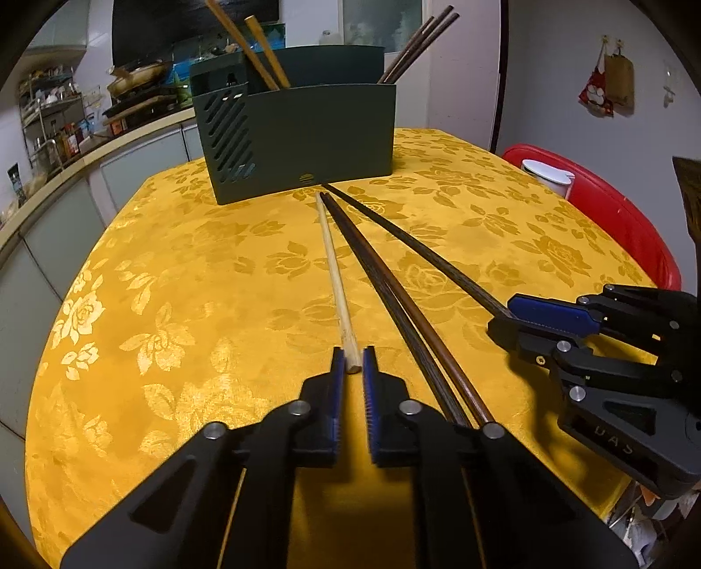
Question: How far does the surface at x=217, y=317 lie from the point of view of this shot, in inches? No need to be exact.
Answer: 6 inches.

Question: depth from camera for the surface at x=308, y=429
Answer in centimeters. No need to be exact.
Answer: 7 centimeters.

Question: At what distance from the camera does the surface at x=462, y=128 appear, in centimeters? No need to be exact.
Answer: 74 centimeters.

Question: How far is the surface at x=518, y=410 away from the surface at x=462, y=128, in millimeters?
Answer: 929 millimeters.

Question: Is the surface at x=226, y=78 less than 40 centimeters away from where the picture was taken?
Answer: Yes.

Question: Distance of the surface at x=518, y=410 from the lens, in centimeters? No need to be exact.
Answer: 11 centimeters.

